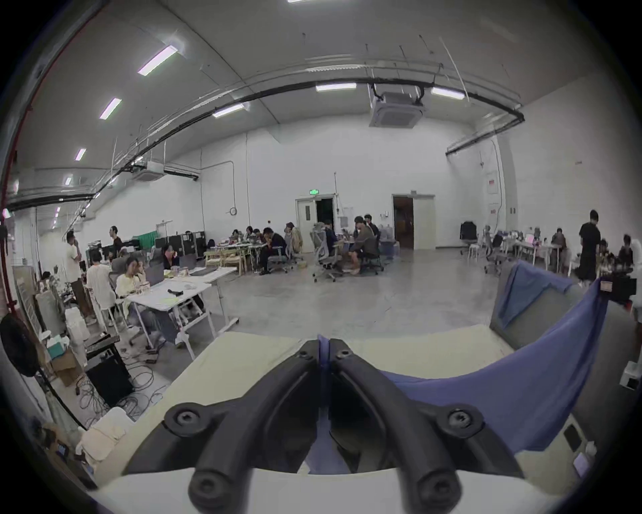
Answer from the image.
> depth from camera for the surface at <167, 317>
Roughly 168 cm.
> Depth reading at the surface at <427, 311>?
Roughly 234 cm from the viewpoint.
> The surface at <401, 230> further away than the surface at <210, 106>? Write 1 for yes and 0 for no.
1
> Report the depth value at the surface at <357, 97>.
Maybe 471 cm.
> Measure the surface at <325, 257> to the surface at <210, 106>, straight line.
The distance is about 551 cm.
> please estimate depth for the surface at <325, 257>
About 379 cm from the camera.
